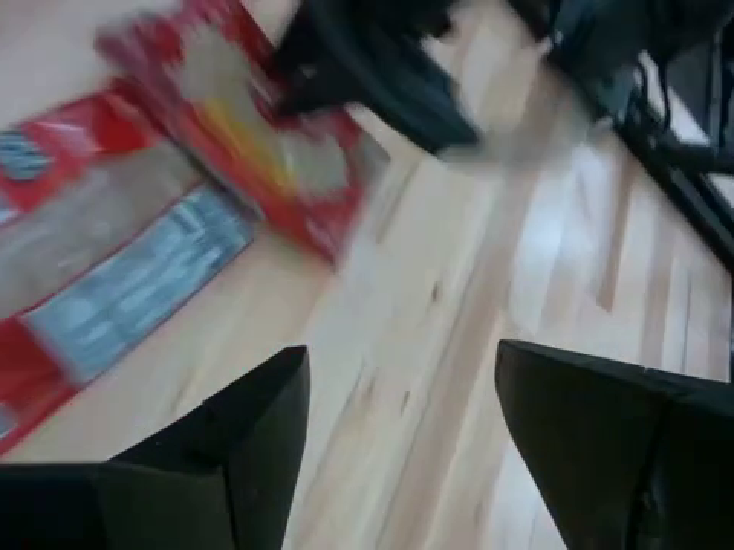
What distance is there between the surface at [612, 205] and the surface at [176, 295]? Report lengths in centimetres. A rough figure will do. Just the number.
50

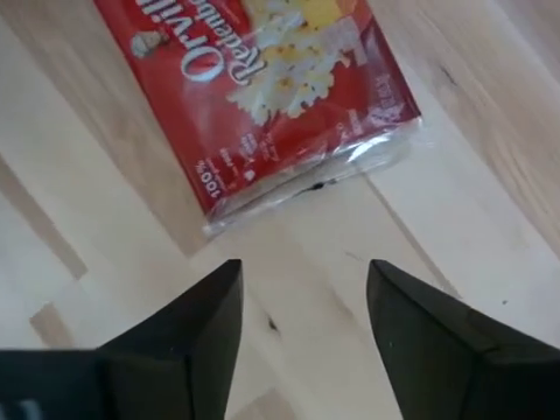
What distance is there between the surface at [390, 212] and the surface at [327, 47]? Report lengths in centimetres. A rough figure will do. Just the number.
8

